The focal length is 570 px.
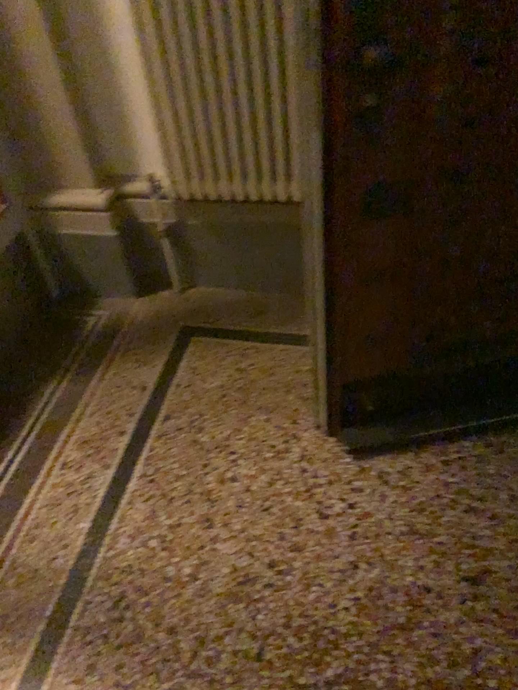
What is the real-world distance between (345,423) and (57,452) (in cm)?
85

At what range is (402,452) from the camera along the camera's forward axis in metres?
1.60

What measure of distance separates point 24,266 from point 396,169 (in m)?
1.49

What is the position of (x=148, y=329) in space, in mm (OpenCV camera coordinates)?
(-397, -32, 2080)

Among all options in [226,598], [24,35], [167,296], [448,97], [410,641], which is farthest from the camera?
[167,296]

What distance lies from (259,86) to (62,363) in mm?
1108

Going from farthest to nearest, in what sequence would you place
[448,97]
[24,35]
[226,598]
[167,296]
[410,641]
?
[167,296] > [24,35] > [226,598] > [410,641] > [448,97]

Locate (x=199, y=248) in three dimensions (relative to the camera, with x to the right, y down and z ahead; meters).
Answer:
(-0.21, -0.33, 2.08)

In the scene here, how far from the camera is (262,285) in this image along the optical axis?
2.13m

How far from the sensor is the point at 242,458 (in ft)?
5.37

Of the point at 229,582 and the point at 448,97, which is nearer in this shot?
the point at 448,97

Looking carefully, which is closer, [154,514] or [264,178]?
[154,514]

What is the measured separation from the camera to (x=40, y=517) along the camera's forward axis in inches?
60.6

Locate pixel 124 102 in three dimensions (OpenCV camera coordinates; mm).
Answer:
(-419, -739, 1799)

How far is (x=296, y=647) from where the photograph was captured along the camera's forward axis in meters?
1.25

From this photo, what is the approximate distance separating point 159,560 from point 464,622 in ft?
2.37

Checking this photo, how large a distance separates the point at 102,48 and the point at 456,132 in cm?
115

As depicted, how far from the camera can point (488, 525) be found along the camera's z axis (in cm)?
142

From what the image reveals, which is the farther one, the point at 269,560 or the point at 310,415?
the point at 310,415

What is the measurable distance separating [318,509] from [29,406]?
0.98 m

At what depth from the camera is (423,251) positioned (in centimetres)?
120

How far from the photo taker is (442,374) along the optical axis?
4.95ft

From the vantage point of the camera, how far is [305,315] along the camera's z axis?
6.34 ft
